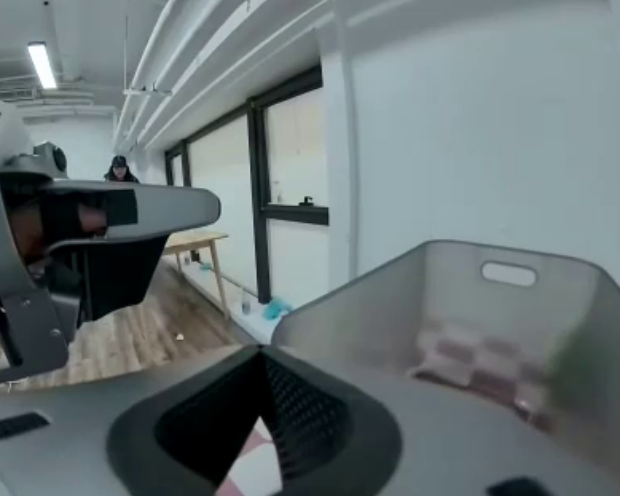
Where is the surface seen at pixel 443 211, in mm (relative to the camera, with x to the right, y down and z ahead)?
(432, -110, 739)

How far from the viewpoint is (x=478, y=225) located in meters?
0.674

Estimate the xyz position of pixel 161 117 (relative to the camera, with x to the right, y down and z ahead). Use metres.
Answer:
(-1.546, -1.408, 2.007)

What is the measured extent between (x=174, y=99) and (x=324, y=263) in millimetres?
1933

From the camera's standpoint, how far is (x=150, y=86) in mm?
1379

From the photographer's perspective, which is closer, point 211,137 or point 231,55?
point 231,55

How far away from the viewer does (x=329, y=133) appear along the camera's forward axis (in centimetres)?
91.6

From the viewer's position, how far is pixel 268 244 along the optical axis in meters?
1.831

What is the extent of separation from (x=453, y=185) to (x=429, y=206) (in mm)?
101

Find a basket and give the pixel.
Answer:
[547, 319]

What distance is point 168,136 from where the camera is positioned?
2.338m

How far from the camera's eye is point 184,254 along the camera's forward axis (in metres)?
2.784

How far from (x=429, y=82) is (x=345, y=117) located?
0.328 meters

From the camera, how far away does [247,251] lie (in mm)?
2013

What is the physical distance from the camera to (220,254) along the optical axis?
7.836 feet

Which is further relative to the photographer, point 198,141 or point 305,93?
point 198,141

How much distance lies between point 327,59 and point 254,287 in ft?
5.782
